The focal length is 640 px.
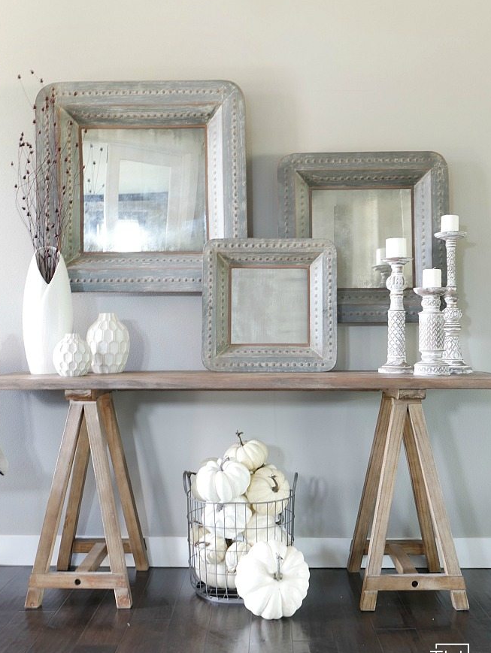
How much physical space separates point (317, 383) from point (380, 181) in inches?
29.9

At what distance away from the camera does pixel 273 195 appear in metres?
2.14

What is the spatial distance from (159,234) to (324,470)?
958mm

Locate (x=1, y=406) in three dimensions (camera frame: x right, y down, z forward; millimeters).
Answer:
(-832, 274, 2188)

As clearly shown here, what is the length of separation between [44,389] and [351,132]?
1287 millimetres

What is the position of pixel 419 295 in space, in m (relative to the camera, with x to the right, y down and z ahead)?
(0.56, -0.10, 2.05)

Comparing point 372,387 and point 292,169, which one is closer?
point 372,387

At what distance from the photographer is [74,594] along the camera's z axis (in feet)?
6.37

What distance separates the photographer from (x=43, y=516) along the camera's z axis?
2.18 m

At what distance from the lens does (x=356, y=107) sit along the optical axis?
2.14 meters

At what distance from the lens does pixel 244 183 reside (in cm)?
205

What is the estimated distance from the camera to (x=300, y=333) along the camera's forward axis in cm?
204

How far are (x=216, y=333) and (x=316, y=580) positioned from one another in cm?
84

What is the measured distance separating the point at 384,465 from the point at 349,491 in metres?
0.37

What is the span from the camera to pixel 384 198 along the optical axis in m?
2.11

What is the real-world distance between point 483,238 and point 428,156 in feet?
1.09

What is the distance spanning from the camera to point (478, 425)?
215cm

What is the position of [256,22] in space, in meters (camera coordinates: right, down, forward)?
(0.04, -1.02, 2.14)

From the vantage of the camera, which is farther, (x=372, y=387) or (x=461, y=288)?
(x=461, y=288)

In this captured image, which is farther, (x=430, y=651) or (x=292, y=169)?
(x=292, y=169)

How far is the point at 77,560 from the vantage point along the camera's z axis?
2.14 m
